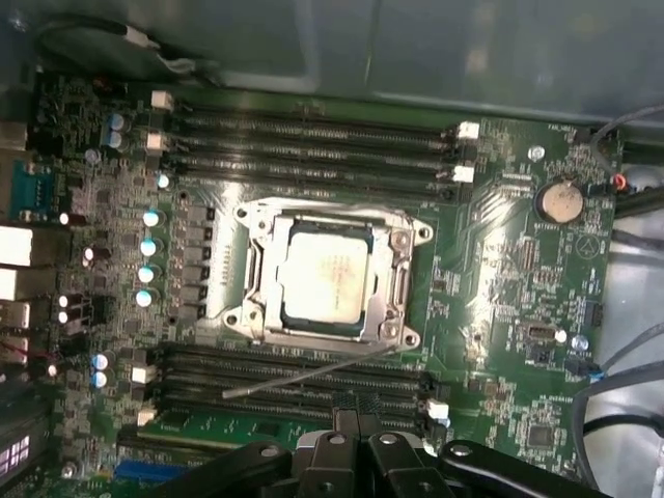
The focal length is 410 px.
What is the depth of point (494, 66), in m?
0.161
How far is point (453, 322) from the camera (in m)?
0.216
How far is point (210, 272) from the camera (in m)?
0.218
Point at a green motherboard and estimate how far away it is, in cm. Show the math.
Position in the image: (510, 196)
Edge pixels: (58, 286), (598, 331)
Size in the image = √((598 − 58)² + (331 − 286)²) = 542 px
Actual size ≈ 29.0 cm
Distance = focal length × actual size / size in the image = 410 × 29.0 / 542 = 21.9 cm
